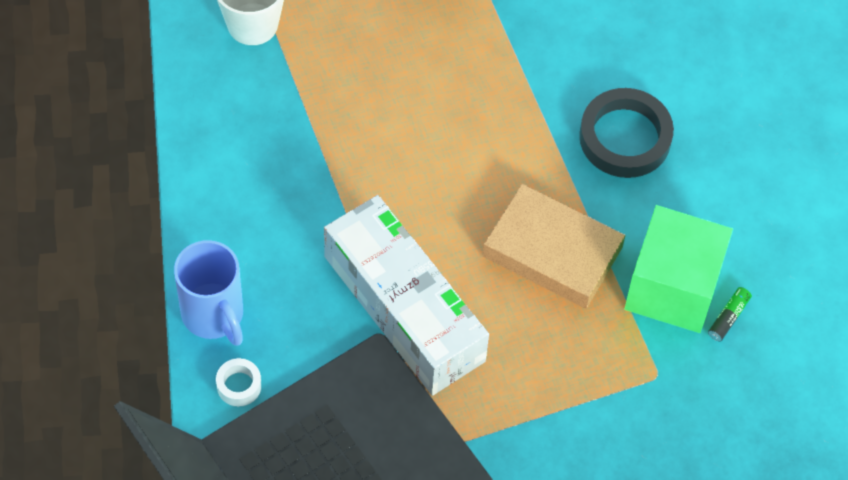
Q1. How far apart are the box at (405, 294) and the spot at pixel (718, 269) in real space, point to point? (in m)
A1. The distance is about 0.33 m.

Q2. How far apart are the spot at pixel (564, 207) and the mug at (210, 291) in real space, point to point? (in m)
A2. The distance is about 0.40 m.

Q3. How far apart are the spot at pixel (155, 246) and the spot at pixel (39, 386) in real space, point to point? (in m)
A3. The distance is about 0.29 m.

